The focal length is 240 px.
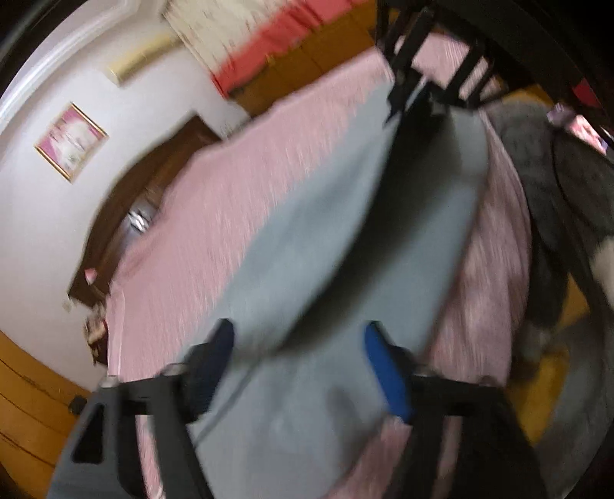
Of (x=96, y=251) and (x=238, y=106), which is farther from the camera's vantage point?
(x=238, y=106)

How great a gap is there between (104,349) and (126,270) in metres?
0.74

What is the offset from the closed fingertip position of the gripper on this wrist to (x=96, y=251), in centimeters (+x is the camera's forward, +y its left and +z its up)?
(161.3, 201.0, 13.8)

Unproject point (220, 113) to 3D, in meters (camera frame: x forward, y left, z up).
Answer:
(2.328, 0.915, 1.768)

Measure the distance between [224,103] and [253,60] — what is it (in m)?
0.72

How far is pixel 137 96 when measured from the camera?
1.70 meters

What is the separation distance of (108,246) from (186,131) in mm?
1493

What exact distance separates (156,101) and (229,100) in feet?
2.96

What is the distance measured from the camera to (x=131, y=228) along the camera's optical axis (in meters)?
1.95

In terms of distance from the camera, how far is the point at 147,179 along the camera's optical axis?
199.6 centimetres

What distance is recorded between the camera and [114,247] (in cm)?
185.5

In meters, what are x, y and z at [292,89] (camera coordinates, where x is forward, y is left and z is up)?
(1.875, 0.050, 1.682)

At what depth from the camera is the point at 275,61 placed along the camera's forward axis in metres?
1.64

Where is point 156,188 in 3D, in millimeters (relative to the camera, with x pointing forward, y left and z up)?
(2053, 1452, 753)

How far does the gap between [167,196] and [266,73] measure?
1610 mm

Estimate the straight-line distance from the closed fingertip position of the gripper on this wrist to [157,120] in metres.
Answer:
2.84

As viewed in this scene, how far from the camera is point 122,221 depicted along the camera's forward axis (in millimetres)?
1887

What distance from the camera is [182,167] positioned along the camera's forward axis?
2.19 m

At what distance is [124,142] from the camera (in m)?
1.76

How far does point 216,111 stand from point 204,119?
0.626 ft

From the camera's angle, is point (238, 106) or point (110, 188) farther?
point (238, 106)

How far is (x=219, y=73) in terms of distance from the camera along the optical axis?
6.589ft

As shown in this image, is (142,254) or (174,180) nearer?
(142,254)
